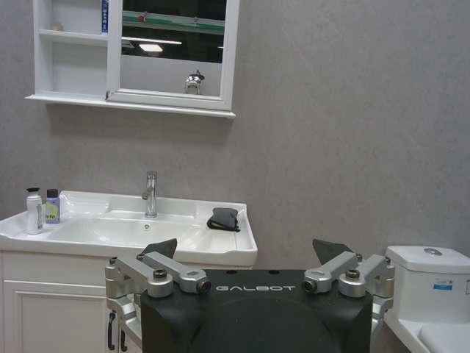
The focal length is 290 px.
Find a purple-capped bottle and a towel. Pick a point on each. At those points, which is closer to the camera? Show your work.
Purple-capped bottle: pixel (51, 207), depth ≈ 99.5 cm
Towel: pixel (224, 218), depth ≈ 112.4 cm
Comparison: 99.5 < 112.4
Closer: purple-capped bottle
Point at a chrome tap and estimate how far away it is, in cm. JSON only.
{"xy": [150, 193], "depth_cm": 116.6}
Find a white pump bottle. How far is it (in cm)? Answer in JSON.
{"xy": [34, 210], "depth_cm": 89.6}
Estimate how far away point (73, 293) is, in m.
0.836
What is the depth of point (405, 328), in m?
1.141
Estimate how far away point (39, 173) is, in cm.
122.6
